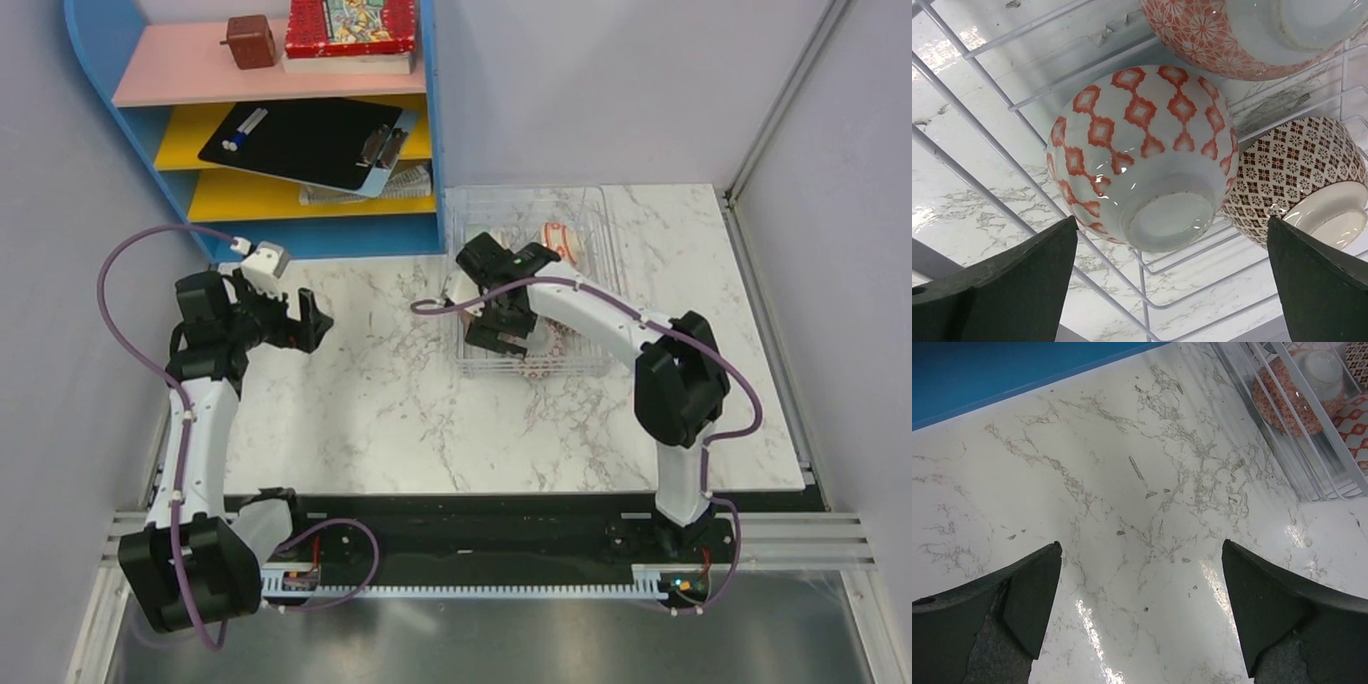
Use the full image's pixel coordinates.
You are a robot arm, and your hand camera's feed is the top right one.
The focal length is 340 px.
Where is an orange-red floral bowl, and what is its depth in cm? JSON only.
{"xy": [1241, 14], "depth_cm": 12.0}
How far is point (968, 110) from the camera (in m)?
0.186
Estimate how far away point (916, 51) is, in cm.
16.1
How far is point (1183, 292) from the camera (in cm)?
39.3
